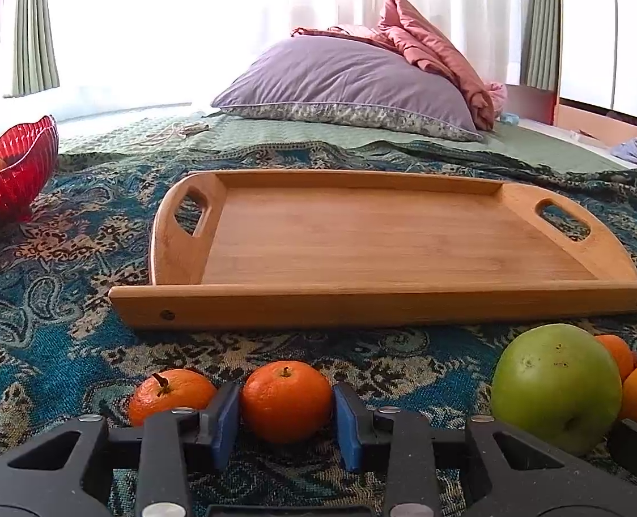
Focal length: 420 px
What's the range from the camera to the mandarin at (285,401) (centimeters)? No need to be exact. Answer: Close to 13 centimeters.
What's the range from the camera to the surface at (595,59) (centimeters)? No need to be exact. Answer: Close to 124 centimeters.
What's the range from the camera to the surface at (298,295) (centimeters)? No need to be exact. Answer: Close to 21 centimeters.
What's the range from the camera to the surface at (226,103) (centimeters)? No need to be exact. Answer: Close to 105 centimeters.
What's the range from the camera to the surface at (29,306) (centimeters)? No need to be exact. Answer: Close to 23 centimeters.
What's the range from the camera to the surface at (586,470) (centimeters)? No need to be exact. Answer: Close to 6 centimeters.
